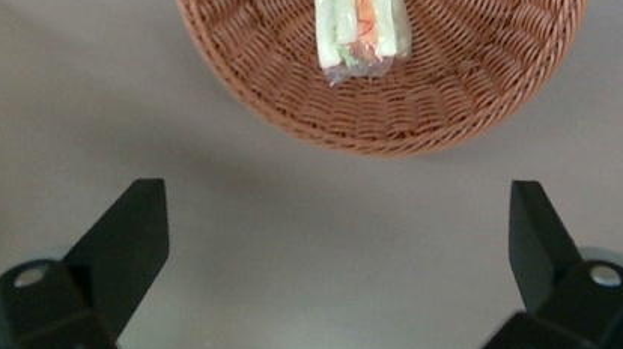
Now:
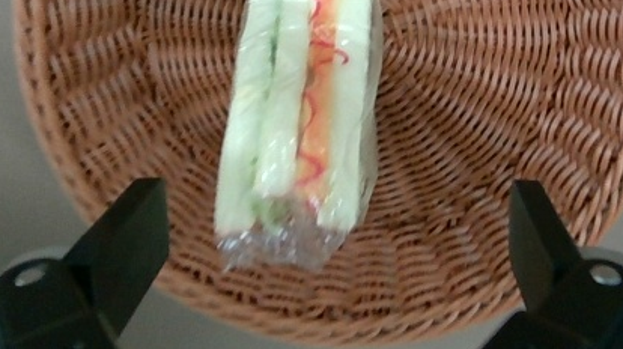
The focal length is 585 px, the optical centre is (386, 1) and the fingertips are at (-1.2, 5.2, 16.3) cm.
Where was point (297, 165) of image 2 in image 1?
[358, 26]
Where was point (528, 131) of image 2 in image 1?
out of view
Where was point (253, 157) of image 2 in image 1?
[333, 26]
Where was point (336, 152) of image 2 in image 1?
[378, 14]
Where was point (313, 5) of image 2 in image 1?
out of view
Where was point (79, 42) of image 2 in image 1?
out of view
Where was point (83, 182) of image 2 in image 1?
[235, 78]
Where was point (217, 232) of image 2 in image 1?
[322, 68]
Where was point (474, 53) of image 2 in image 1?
out of view
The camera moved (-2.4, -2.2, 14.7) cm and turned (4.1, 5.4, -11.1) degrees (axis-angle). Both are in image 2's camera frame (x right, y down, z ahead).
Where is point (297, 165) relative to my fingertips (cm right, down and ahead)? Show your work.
Same point in image 1: (358, 26)
Lens distortion: small
Without the rotation = (358, 26) rotated by (-4.1, -5.4, 11.1) degrees = (294, 57)
Disparity in y = 57 - 165 = -108 px
Pixels from centre = 57 - 1 = 56 px
Depth = (focal length * move down - pixels from centre * move ahead) / disparity = (585 * (-2.2) - 56 * 14.7) / (-108) = (-1287 - 823.2) / (-108) = -2110.2 / (-108) = 19.5 cm
Right of the camera = (x - centre x) * depth / focal length = (297 - 386) * 19.5 / 585 = -3.0 cm
Down from the camera = (y - centre y) * depth / focal length = (165 - 1) * 19.5 / 585 = 5.5 cm
Offset = (right, down, depth) - fingertips = (-3.0, 5.5, 19.5) - (-1.2, 5.2, 16.3) = (-1.8, 0.3, 3.2) cm
Between the fingers? no
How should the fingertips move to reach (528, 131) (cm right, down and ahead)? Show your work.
Same point in image 1: out of view, so can't triangulate
Estimated depth: about 30.2 cm
Right of the camera = (x - centre x) * depth / focal length = (528 - 386) * 30.2 / 585 = 7.3 cm
Down from the camera = (y - centre y) * depth / focal length = (131 - 1) * 30.2 / 585 = 6.7 cm
Offset = (right, down, depth) - fingertips = (7.3, 6.7, 30.2) - (-1.2, 5.2, 16.3) = (8.5, 1.5, 13.9) cm
Between the fingers? no
